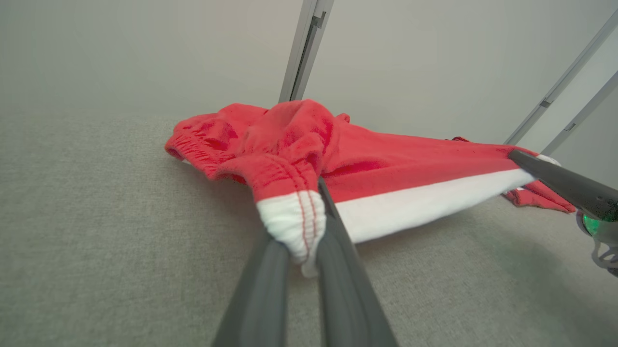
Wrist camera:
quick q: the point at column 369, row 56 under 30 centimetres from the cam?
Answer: no
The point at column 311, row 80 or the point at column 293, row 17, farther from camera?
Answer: the point at column 311, row 80
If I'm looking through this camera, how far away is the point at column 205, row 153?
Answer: 17.3 centimetres
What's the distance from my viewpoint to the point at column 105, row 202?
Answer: 16.4 centimetres
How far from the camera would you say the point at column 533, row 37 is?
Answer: 73.5 centimetres
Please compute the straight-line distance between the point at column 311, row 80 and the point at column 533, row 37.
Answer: 76.2 centimetres
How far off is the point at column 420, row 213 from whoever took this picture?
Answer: 14.5 centimetres
